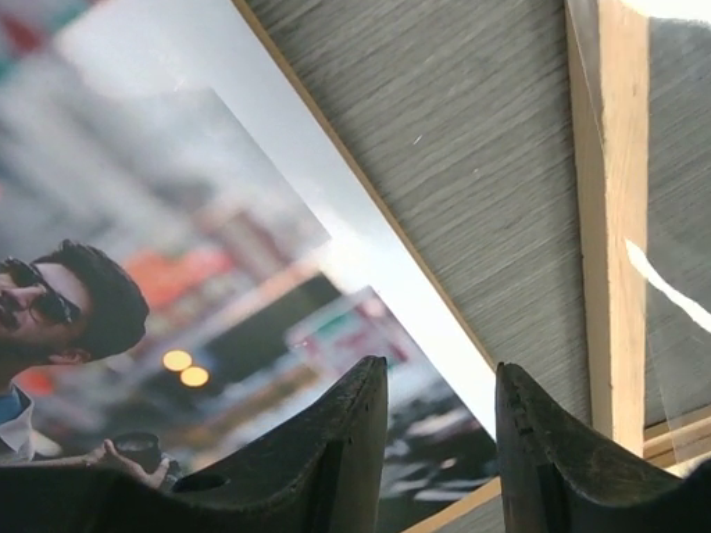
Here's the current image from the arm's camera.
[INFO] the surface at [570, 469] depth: 7 centimetres
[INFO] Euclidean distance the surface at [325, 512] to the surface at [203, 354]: 14 centimetres
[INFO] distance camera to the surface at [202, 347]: 20 centimetres
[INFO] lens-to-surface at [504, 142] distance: 18 centimetres
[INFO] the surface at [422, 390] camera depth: 23 centimetres
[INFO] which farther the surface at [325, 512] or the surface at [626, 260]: The surface at [626, 260]
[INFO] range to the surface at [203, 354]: 21 centimetres
